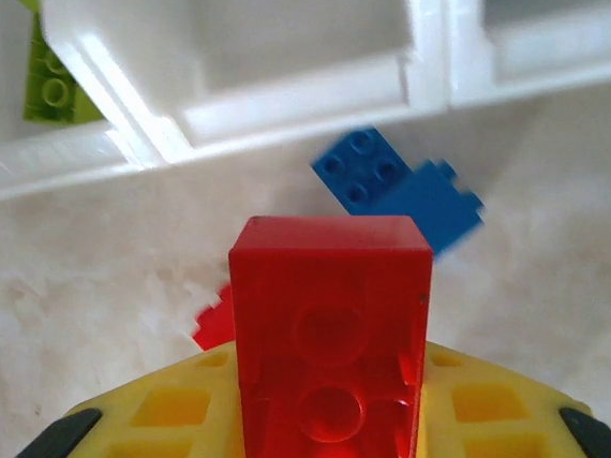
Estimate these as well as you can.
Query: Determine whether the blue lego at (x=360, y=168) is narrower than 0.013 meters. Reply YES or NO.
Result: NO
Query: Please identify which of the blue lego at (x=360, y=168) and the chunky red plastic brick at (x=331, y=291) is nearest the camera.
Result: the chunky red plastic brick
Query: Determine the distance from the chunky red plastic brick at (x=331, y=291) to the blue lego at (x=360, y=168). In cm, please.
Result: 11.7 centimeters
